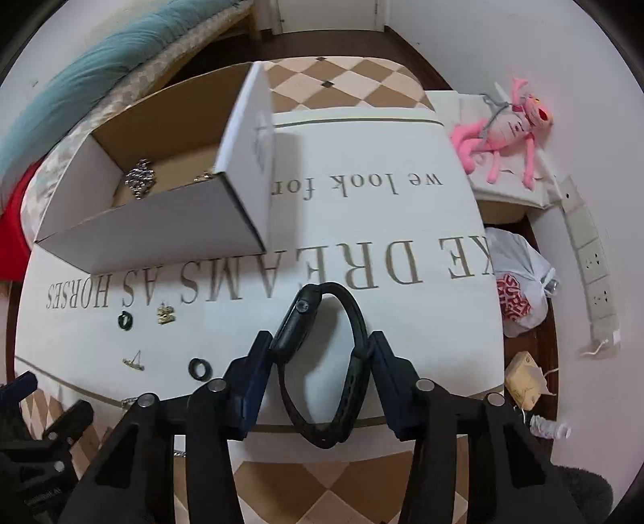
[request] depth from camera for point (338, 363)
Tell me briefly.
[reply] Somewhere near 12.6 centimeters.
[request] Please compute the straight-line distance between point (127, 350) and point (202, 288). Tell me briefly.
[reply] About 7.9 centimeters.
[request] What's the distance from my viewpoint to point (127, 350)? Answer in a sentence.
[reply] That's 13.1 centimeters.
